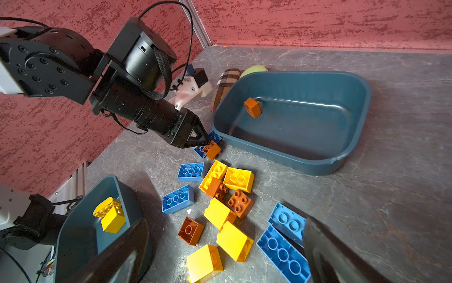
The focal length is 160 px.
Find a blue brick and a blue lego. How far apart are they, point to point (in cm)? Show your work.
Blue brick: pixel (286, 257), depth ≈ 20.1 cm
Blue lego: pixel (284, 219), depth ≈ 22.9 cm
Difference across the image ≈ 3.3 cm
Depth difference = 22.9 - 20.1 = 2.8 cm
Total distance = √(difference across the image² + depth difference²) = √(3.3² + 2.8²) = 4.3 cm
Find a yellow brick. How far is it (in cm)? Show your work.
Position in the image: (234, 242)
Edge pixels: (226, 252), (242, 232)
Apparent size = √((242 - 226)² + (252 - 232)²) = 26 px
Physical size ≈ 3.4 cm
Depth = focal length · physical size / apparent size = 160 · 3.4 / 26 = 20.9 cm
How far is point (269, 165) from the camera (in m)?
0.293
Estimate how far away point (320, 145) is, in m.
0.267
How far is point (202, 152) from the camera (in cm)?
37.5
